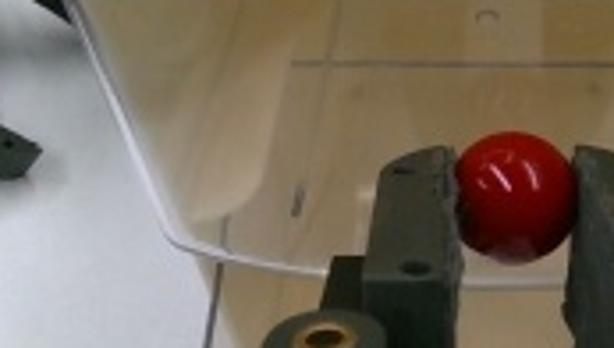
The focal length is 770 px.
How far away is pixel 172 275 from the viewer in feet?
0.915

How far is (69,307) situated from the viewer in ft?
0.906

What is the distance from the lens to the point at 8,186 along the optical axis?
321 mm

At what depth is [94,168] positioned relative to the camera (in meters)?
0.321

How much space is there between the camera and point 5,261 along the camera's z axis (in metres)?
0.294

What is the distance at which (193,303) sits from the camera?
27.0 cm
